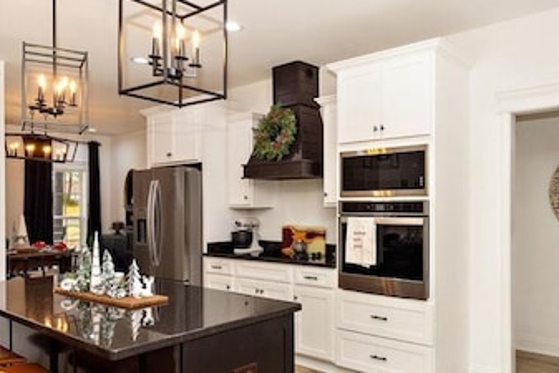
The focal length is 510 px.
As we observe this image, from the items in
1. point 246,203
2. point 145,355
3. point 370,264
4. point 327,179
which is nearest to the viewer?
point 145,355

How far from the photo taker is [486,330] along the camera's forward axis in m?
3.74

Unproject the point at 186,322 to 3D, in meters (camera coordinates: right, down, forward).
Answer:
(-0.35, 0.53, 1.98)

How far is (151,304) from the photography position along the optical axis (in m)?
2.37

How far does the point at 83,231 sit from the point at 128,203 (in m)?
1.53

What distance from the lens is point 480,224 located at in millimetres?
3802

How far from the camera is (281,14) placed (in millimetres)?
3734

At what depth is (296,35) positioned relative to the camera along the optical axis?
13.6ft

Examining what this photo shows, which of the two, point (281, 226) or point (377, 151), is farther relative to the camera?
point (281, 226)

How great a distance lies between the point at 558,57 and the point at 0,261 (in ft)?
15.8

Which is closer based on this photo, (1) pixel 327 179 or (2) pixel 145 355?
(2) pixel 145 355

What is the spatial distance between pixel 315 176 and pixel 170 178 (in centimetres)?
147

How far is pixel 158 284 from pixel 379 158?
1.80 metres

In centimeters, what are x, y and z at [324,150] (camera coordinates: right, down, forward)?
(41, -32, 453)

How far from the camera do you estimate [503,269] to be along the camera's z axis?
3656mm

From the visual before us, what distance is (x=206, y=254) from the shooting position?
5125 millimetres

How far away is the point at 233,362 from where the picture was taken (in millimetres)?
2039

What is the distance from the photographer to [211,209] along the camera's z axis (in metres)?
5.31

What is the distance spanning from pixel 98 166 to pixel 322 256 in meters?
6.00

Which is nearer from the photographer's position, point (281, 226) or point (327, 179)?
point (327, 179)

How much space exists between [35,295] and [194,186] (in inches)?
105

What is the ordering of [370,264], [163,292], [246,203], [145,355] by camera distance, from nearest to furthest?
[145,355]
[163,292]
[370,264]
[246,203]

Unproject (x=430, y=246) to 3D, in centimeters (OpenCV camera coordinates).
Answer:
(104, 41, 342)
